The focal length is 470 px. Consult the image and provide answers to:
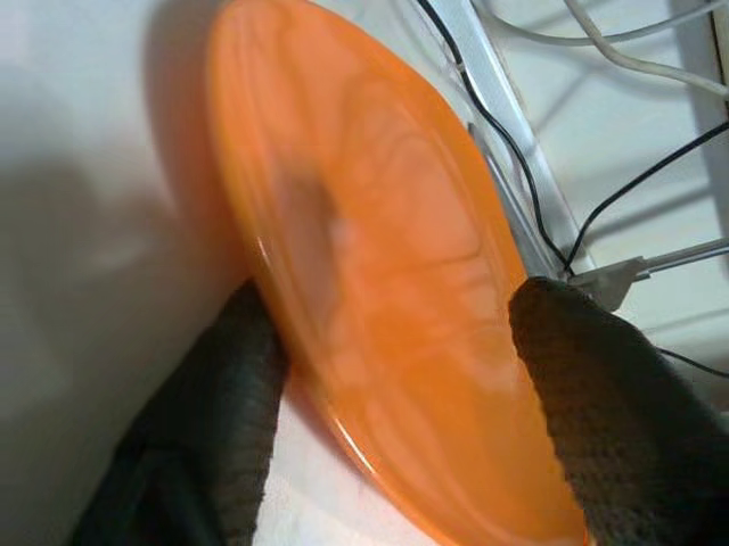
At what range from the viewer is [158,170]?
0.309ft

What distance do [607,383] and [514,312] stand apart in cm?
3.4

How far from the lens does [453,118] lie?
251mm

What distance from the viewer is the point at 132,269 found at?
0.08 metres

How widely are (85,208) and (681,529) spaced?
10.3 cm

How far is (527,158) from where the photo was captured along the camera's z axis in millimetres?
493

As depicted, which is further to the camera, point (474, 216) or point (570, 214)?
point (570, 214)

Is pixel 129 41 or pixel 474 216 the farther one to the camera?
pixel 474 216

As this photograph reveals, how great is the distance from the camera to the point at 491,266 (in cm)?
23.9

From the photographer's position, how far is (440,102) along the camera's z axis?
242 mm

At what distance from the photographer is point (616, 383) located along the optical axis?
0.07 metres

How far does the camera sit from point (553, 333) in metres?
0.08

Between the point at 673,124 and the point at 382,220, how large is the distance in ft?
1.43

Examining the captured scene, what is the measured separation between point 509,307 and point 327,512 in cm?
6.1

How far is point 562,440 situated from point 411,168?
5.95 inches

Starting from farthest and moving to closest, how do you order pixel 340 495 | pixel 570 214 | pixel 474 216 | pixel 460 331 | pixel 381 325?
1. pixel 570 214
2. pixel 474 216
3. pixel 460 331
4. pixel 381 325
5. pixel 340 495

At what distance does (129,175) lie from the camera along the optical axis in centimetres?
9.0

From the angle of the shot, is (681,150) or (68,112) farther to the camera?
(681,150)

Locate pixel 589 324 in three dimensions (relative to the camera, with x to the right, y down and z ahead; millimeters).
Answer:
(37, 8, 76)

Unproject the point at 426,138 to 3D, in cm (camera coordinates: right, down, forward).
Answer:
(3.0, -6.8, 22.7)

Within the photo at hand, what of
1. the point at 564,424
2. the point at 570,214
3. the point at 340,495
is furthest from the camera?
the point at 570,214

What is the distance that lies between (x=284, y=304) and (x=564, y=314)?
0.05m

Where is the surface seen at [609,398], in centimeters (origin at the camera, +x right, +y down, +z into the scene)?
(3.6, 1.8, 6.6)
